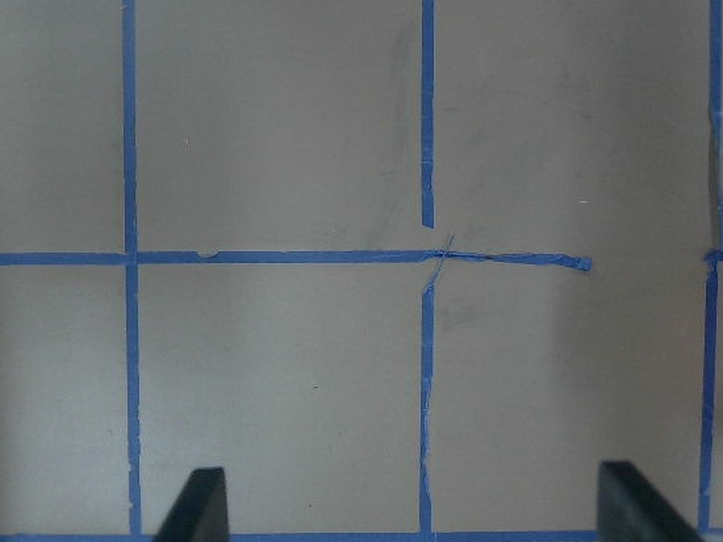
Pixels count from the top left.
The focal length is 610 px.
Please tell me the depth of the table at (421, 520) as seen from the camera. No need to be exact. 52 cm.
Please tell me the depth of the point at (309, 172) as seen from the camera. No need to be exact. 50 cm.
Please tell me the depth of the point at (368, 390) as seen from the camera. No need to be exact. 51 cm.
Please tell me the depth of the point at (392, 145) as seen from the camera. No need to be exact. 50 cm.
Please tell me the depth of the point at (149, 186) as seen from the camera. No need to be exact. 50 cm.
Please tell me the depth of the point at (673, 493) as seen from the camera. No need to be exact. 52 cm.
